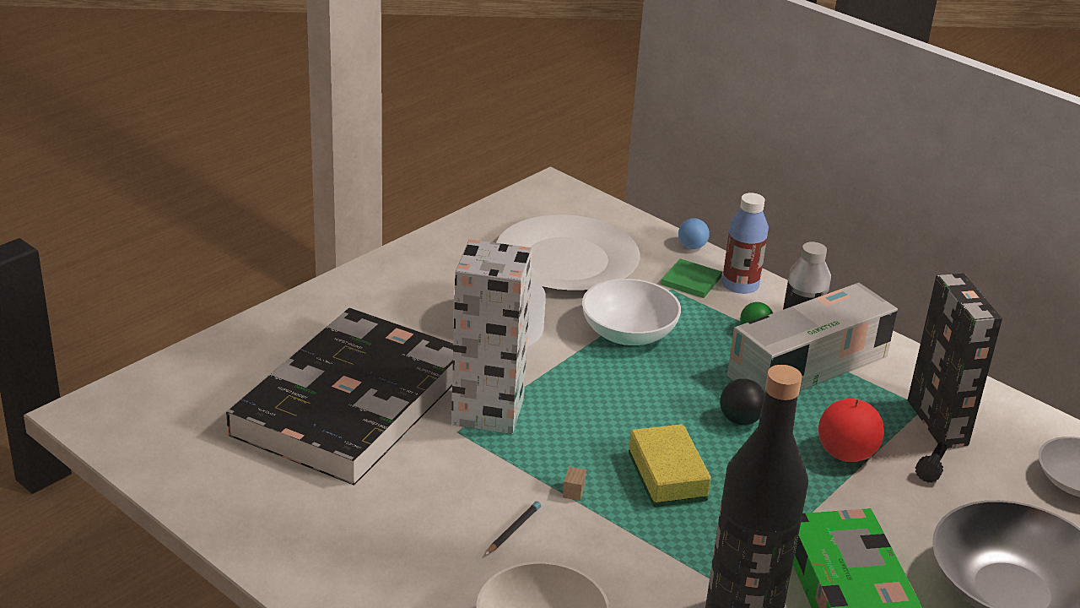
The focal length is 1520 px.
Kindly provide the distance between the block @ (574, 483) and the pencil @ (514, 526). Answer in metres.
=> about 0.09 meters
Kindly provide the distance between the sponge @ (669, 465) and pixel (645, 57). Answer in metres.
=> about 0.90 meters
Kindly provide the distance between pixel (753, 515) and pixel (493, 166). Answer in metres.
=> about 2.70 meters
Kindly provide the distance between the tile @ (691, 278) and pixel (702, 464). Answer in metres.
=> about 0.42 meters
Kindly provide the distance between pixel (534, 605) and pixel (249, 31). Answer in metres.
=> about 3.47 meters
